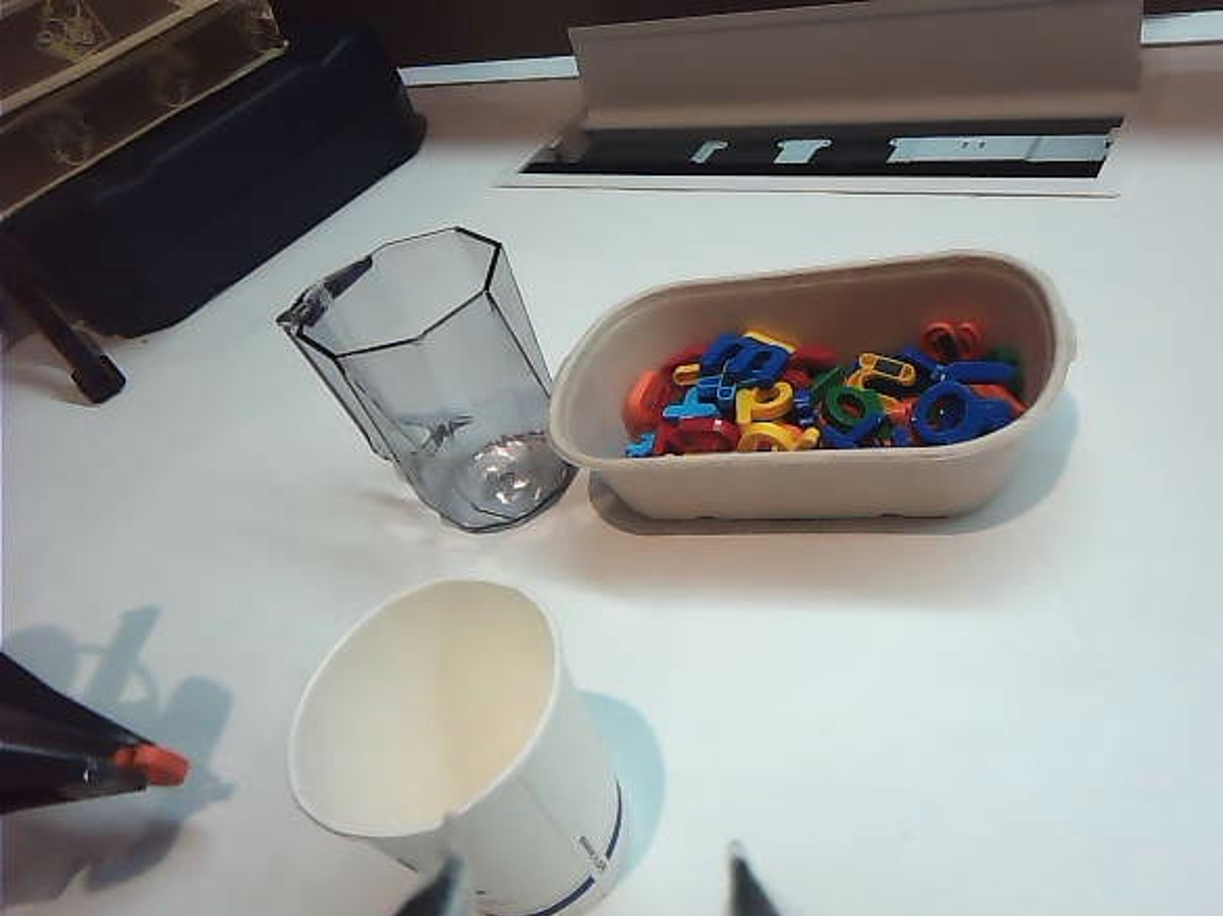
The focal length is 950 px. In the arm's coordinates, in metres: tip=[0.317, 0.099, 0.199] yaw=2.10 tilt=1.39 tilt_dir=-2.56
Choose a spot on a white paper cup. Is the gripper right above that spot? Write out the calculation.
White paper cup: at (444, 737)
Spot straight below the gripper: below the picture
Offset right in the picture ≈ -0.099 m
Offset up in the picture ≈ 0.114 m
Picture right, in the arm's axes = (cos(yaw), sin(yaw)) = (cos(2.10), sin(2.10)) = (-0.505, 0.863)
Picture up, in the arm's axes = (-sin(yaw), cos(yaw)) = (-0.863, -0.505)
Move = offset right × picture right + offset up × picture up = -0.099 × (-0.505, 0.863) + 0.114 × (-0.863, -0.505) = (-0.048, -0.143) m
Target = tip + move = (0.317, 0.099) + (-0.048, -0.143) = (0.269, -0.044) m
Distance to move = √((-0.048)² + (-0.143)²) = 0.151 m
Lined up (within 0.02 m)? 0.151 ≥ 0.02, so no
